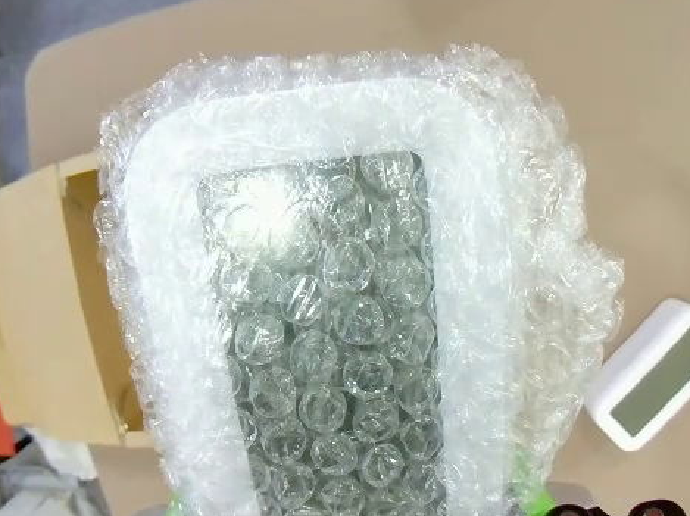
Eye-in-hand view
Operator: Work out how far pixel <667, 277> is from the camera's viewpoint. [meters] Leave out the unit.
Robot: 0.43
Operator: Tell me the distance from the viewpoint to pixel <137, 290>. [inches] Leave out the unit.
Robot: 4
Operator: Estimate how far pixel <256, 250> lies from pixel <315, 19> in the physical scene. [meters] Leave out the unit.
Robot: 0.40
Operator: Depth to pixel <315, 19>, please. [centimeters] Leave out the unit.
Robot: 43
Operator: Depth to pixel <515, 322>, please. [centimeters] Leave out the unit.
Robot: 9
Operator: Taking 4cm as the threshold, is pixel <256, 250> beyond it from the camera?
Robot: yes
